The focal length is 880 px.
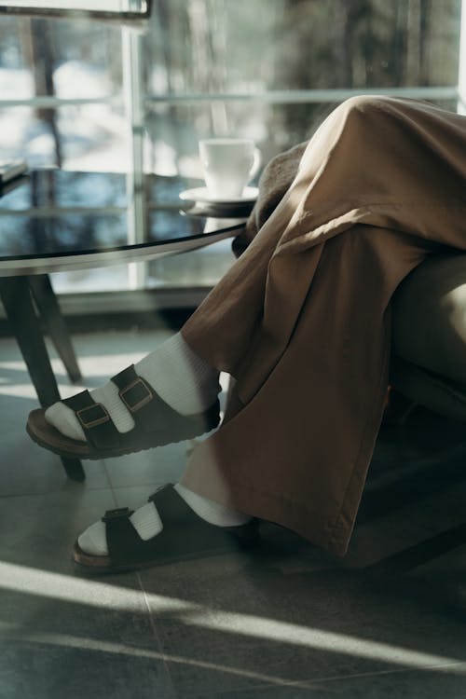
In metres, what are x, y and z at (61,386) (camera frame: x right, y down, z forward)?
(-0.39, 0.08, 1.99)

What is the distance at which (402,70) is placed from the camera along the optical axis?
2.93m

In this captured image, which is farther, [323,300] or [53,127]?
[53,127]

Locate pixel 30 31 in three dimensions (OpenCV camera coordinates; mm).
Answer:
(-599, -940, 2609)

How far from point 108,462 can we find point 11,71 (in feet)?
4.93

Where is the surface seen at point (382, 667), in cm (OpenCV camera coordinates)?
(18, 37, 104)

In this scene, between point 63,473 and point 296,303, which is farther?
point 63,473

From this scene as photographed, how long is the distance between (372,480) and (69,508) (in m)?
0.52

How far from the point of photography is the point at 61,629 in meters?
1.10

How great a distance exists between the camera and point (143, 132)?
97.0 inches

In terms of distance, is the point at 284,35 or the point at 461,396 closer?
the point at 461,396

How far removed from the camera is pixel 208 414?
1.29 metres

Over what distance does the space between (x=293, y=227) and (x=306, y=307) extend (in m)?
0.11

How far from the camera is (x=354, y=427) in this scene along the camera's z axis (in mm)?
1159

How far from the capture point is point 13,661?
1036 mm

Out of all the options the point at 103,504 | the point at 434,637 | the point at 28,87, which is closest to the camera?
the point at 434,637

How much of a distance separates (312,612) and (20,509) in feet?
1.74

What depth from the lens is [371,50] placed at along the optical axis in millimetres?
3016

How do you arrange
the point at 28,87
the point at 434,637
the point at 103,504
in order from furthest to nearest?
the point at 28,87, the point at 103,504, the point at 434,637

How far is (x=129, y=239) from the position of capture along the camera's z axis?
135 centimetres

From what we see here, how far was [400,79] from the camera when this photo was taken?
9.65ft

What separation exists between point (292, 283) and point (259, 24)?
2042 mm

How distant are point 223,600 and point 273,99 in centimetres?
170
